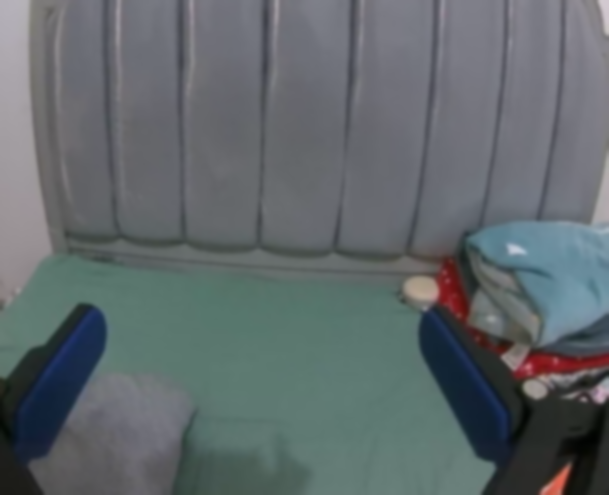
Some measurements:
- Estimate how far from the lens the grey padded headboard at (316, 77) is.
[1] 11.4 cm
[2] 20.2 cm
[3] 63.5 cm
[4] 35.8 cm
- 3
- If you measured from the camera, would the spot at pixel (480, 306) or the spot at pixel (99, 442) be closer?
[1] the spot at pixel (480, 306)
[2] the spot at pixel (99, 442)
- 2
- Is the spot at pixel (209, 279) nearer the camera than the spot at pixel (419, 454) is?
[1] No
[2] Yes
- 1
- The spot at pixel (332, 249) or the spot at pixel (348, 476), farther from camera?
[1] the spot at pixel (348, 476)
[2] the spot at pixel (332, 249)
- 2
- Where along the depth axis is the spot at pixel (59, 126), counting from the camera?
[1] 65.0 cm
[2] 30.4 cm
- 1
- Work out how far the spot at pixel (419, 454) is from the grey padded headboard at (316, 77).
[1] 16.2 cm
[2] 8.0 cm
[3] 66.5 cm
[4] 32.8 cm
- 3
